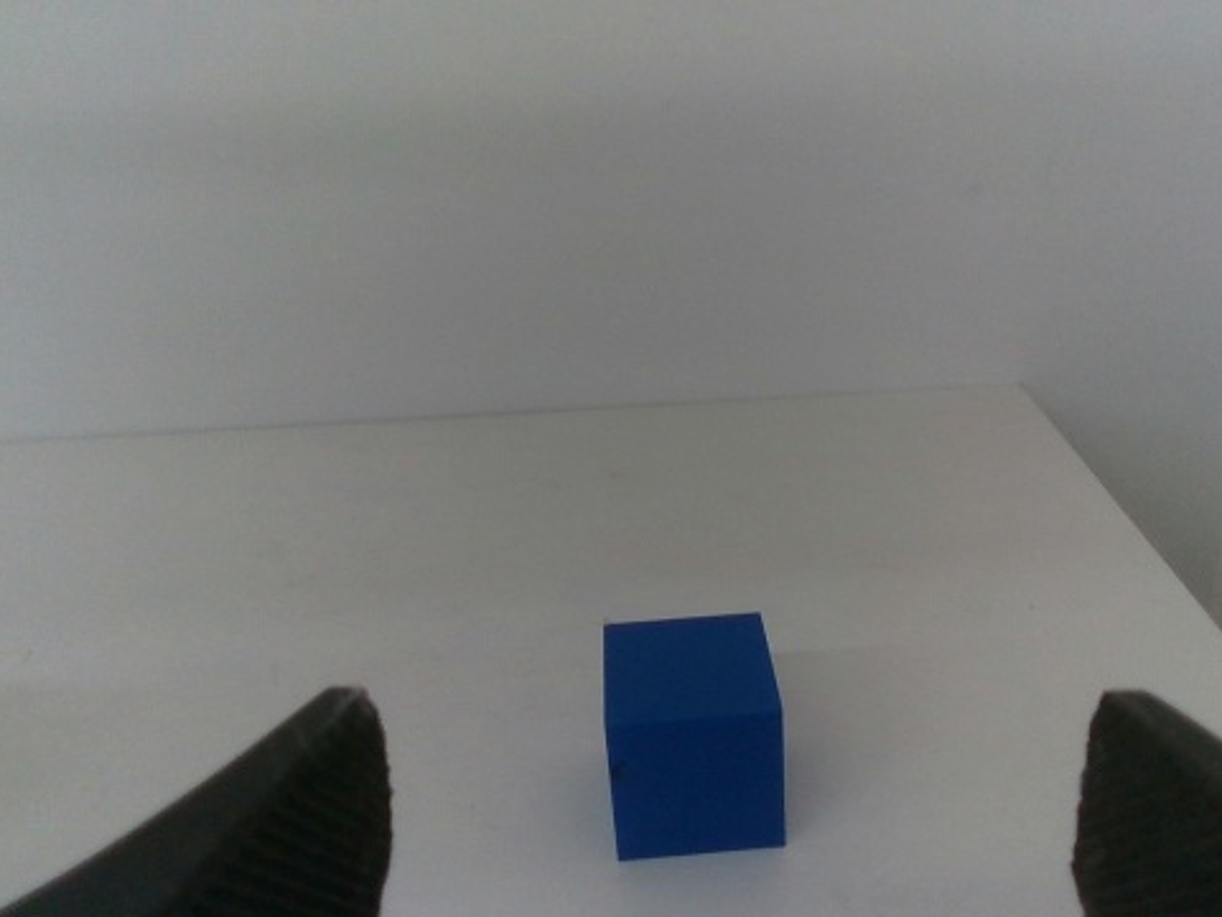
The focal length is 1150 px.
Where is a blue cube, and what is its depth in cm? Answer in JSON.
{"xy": [691, 689], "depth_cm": 32.6}
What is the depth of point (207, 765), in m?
0.39
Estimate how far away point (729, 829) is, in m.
0.33
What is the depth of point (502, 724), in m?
0.40
